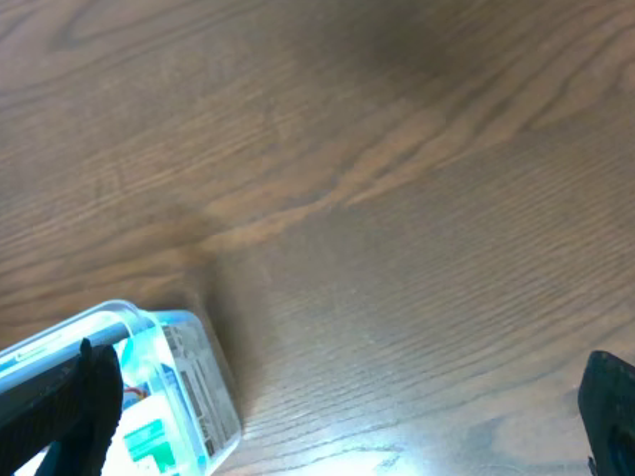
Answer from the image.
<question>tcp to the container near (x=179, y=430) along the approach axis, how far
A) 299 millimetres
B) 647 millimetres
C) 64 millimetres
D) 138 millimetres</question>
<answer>D)</answer>
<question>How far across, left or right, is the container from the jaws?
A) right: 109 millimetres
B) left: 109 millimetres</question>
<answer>B)</answer>
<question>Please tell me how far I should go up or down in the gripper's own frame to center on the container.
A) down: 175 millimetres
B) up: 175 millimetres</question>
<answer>A)</answer>
